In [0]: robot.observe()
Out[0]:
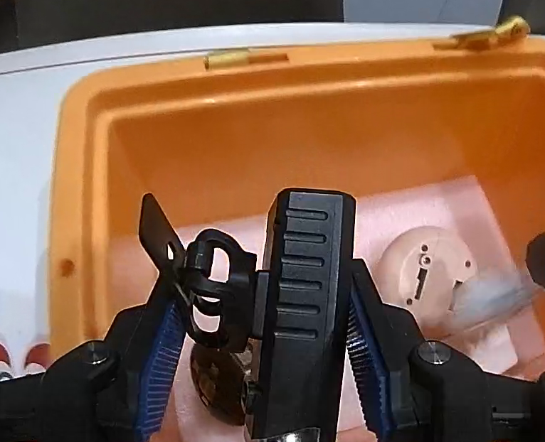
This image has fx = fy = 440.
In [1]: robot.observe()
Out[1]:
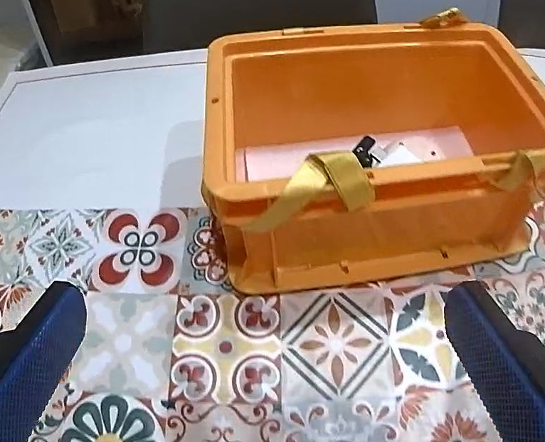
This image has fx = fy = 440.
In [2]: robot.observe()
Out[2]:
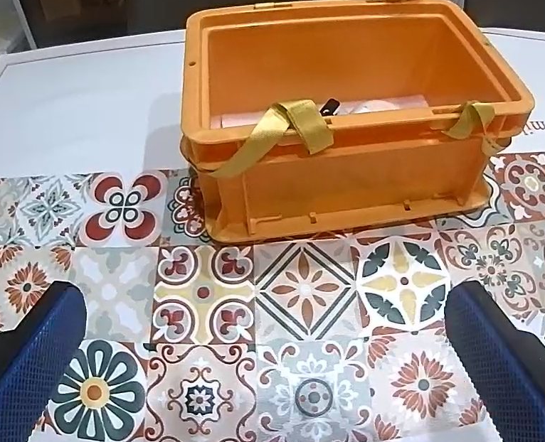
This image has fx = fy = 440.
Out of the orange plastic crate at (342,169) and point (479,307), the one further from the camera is the orange plastic crate at (342,169).
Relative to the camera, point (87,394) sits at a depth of 336 mm.
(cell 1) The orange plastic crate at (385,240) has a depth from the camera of 355 mm.
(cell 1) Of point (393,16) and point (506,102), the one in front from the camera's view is point (506,102).
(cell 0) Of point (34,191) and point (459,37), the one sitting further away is point (34,191).
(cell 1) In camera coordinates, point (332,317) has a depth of 372 mm.
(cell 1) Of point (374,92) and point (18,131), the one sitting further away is point (18,131).
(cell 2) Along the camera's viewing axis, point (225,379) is 346 mm out.
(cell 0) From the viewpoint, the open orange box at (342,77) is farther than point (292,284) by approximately 101 mm.
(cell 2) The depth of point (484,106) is 296 mm.
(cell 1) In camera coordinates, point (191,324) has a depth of 374 mm.
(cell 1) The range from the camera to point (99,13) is 1098 mm.
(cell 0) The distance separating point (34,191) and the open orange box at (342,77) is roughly 259 mm.
